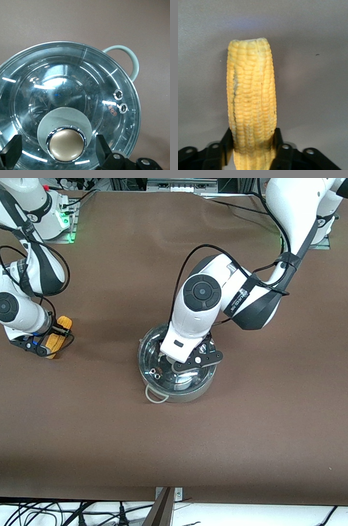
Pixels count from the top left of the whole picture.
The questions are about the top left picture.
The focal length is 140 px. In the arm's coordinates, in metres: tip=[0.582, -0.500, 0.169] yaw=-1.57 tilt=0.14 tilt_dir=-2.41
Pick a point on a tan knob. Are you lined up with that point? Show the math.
Tan knob: pixel (67, 143)
Where the gripper would land: (59, 138)
Gap right in the image ≈ 0.008 m
Gap up in the image ≈ 0.007 m, after correcting for the viewing angle (in raw pixels, the point is below the landing spot)
Image right, in the arm's axes = (cos(yaw), sin(yaw)) = (cos(-1.57), sin(-1.57)) = (0.001, -1.000)
Image up, in the arm's axes = (-sin(yaw), cos(yaw)) = (1.000, 0.001)
Move = gap right × image right + gap up × image up = 0.008 × (0.001, -1.000) + 0.007 × (1.000, 0.001) = (0.007, -0.008) m
Goal = tip + move = (0.582, -0.500) + (0.007, -0.008) = (0.589, -0.508) m
Distance to move = √(0.007² + (-0.008)²) = 0.011 m
Lined up (within 0.02 m)? 0.011 < 0.02, so yes
